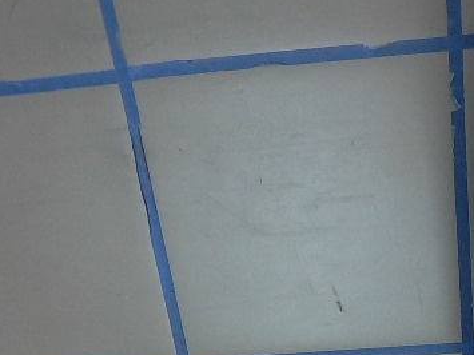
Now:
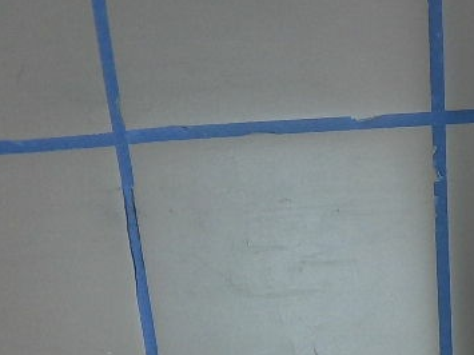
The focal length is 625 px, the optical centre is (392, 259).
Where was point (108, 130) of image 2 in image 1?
[110, 67]
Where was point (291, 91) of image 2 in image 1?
[300, 19]
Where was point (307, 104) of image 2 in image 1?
[317, 33]
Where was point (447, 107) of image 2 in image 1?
[465, 31]
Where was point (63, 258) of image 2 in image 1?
[72, 203]
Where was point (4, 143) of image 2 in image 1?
[2, 84]
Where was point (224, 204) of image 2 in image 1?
[235, 142]
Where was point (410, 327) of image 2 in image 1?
[429, 261]
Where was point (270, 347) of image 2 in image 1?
[288, 286]
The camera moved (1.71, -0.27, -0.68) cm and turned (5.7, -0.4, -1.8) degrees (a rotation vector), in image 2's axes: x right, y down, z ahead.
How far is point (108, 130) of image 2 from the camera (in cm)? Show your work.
Same point in image 1: (110, 67)
Lens distortion: small
Without the rotation = (110, 67) rotated by (-5.7, 0.4, 1.8) degrees = (127, 125)
Shift in x = 127 - 108 = 19 px
Pixels from centre = 127 - 392 = -265 px
Depth = (focal length * move right - pixels from centre * move ahead) / shift = (625 * 1.71 - (-265) * (-0.68)) / 19 = (1068.75 - 180.2) / 19 = 888.55 / 19 = 46.8 cm
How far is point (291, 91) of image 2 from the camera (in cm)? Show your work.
Same point in image 1: (300, 19)
Lens distortion: small
Without the rotation = (300, 19) rotated by (-5.7, 0.4, 1.8) degrees = (314, 86)
Shift in x = 314 - 291 = 23 px
Pixels from centre = 314 - 392 = -78 px
Depth = (focal length * move right - pixels from centre * move ahead) / shift = (625 * 1.71 - (-78) * (-0.68)) / 23 = (1068.75 - 53.04) / 23 = 1015.71 / 23 = 44.2 cm
